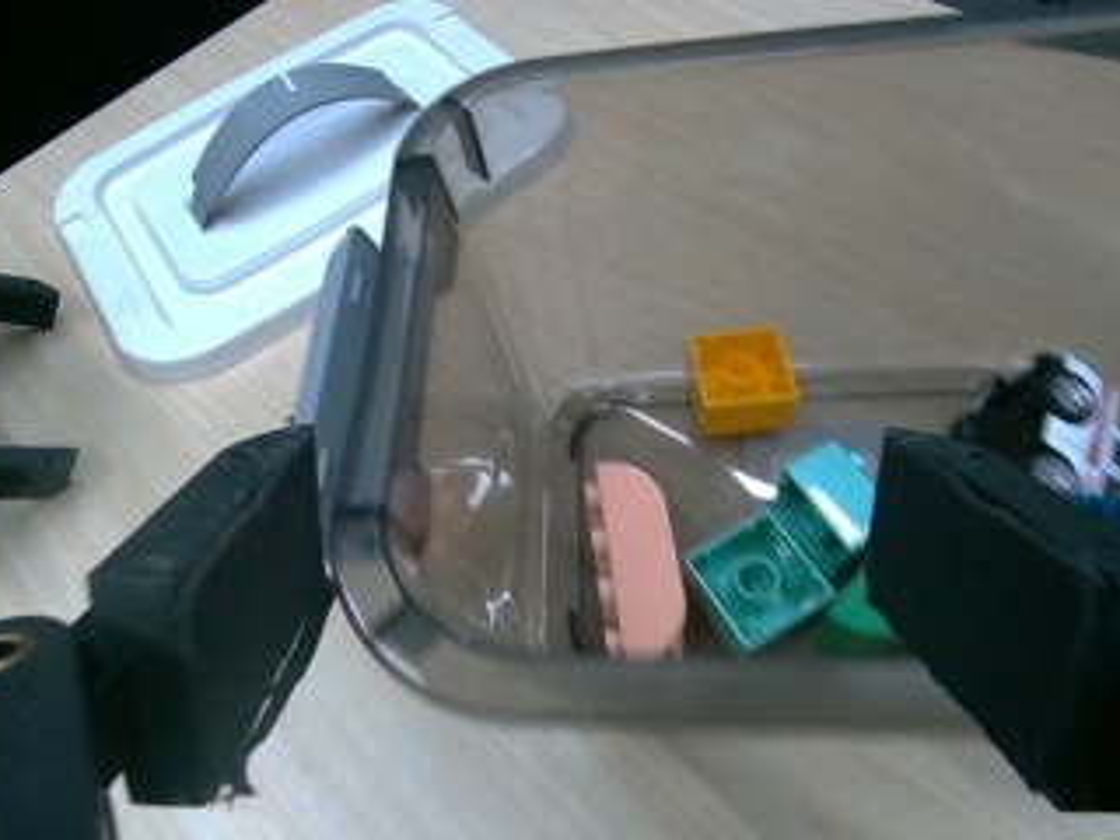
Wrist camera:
In the depth comparison of the small toy car and the yellow brick, the closer one is the small toy car.
In reality, the yellow brick is 37 mm wide.
As the crow flies, the yellow brick at x=743, y=379 to the small toy car at x=1062, y=425 is 94 mm.
